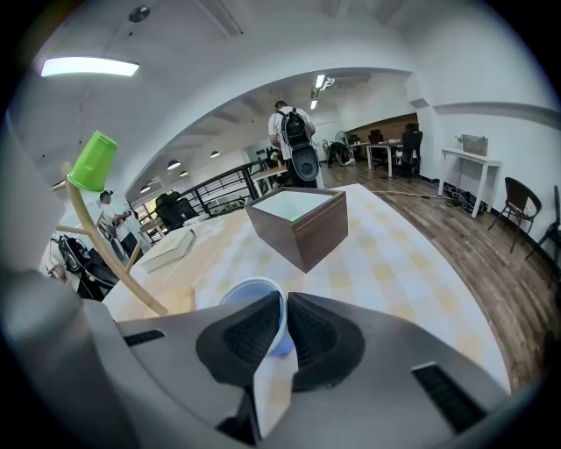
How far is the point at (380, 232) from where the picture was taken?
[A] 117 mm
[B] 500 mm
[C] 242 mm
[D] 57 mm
[C] 242 mm
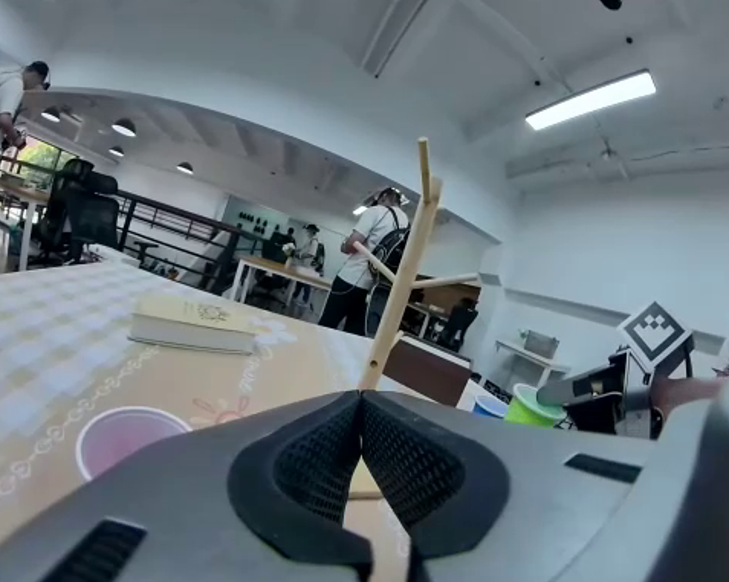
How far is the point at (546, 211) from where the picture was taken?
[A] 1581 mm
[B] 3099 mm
[B] 3099 mm
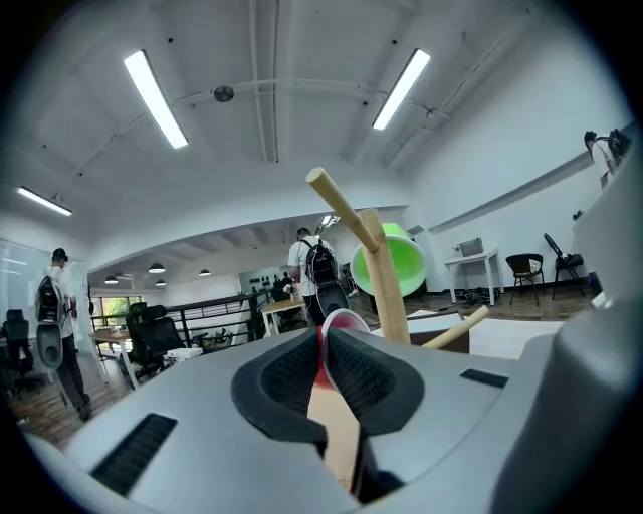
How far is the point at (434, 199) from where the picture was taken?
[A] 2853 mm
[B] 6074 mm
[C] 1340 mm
[A] 2853 mm
